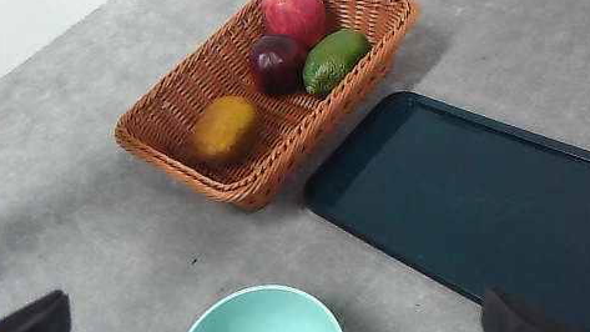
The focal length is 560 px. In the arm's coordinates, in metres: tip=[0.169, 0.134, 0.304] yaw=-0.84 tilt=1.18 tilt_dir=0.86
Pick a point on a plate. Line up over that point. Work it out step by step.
Plate: at (492, 204)
Going straight down, the gripper lands: below the image
Gap right in the image: about 0.100 m
Gap up in the image: about 0.238 m
Image right, in the arm's axes = (cos(yaw), sin(yaw)) = (cos(-0.84), sin(-0.84)) = (0.667, -0.745)
Image up, in the arm's axes = (-sin(yaw), cos(yaw)) = (0.745, 0.667)
Move = gap right * image right + gap up * image up = 0.100 * (0.667, -0.745) + 0.238 * (0.745, 0.667) = (0.244, 0.084) m
New position = tip + move = (0.169, 0.134) + (0.244, 0.084) = (0.413, 0.218) m
Distance to move = sqrt(0.244^2 + 0.084^2) = 0.258 m
Lined up before the move (within 0.02 m)? 0.258 >= 0.02, so no
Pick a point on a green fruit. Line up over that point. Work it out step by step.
Green fruit: at (333, 59)
Going straight down, the gripper lands: below the image
Gap right in the image: about -0.006 m
Gap up in the image: about 0.396 m
Image right, in the arm's axes = (cos(yaw), sin(yaw)) = (cos(-0.84), sin(-0.84)) = (0.667, -0.745)
Image up, in the arm's axes = (-sin(yaw), cos(yaw)) = (0.745, 0.667)
Move = gap right * image right + gap up * image up = -0.006 * (0.667, -0.745) + 0.396 * (0.745, 0.667) = (0.291, 0.269) m
New position = tip + move = (0.169, 0.134) + (0.291, 0.269) = (0.460, 0.403) m
Distance to move = sqrt(0.291^2 + 0.269^2) = 0.396 m
Lined up before the move (within 0.02 m)? 0.396 >= 0.02, so no
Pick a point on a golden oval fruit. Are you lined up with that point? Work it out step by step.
Golden oval fruit: at (223, 126)
Going straight down, the gripper lands: below the image
Gap right in the image: about -0.117 m
Gap up in the image: about 0.338 m
Image right, in the arm's axes = (cos(yaw), sin(yaw)) = (cos(-0.84), sin(-0.84)) = (0.667, -0.745)
Image up, in the arm's axes = (-sin(yaw), cos(yaw)) = (0.745, 0.667)
Move = gap right * image right + gap up * image up = -0.117 * (0.667, -0.745) + 0.338 * (0.745, 0.667) = (0.174, 0.313) m
New position = tip + move = (0.169, 0.134) + (0.174, 0.313) = (0.343, 0.447) m
Distance to move = sqrt(0.174^2 + 0.313^2) = 0.358 m
Lined up (within 0.02 m)? 0.358 >= 0.02, so no
